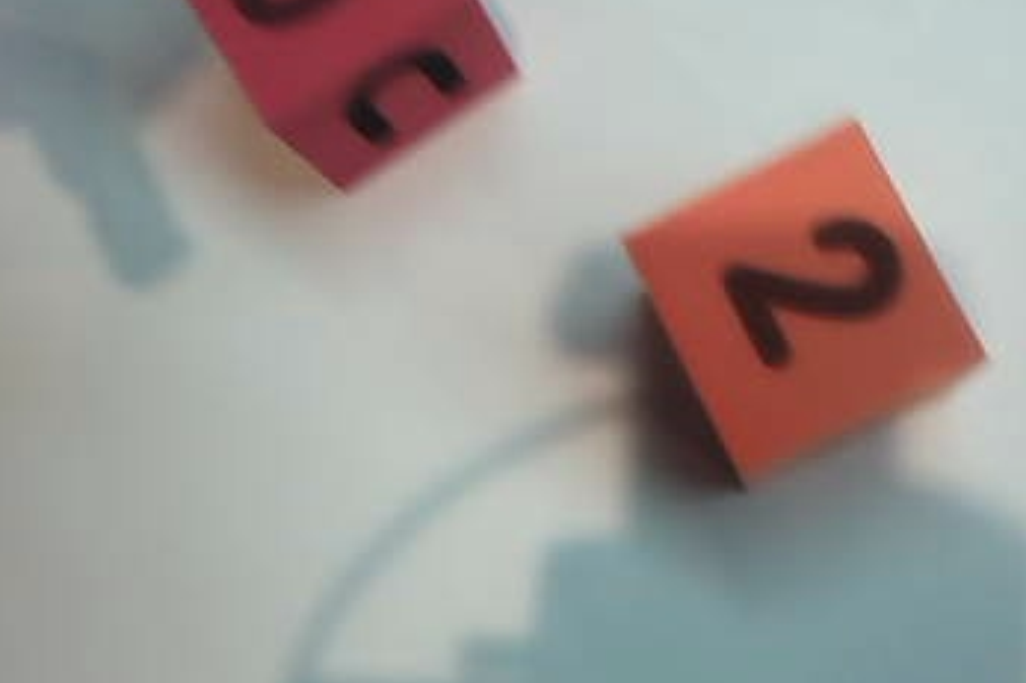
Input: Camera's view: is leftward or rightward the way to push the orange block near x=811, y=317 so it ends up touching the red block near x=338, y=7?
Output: Leftward
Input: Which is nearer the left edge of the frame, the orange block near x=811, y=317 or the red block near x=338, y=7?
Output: The red block
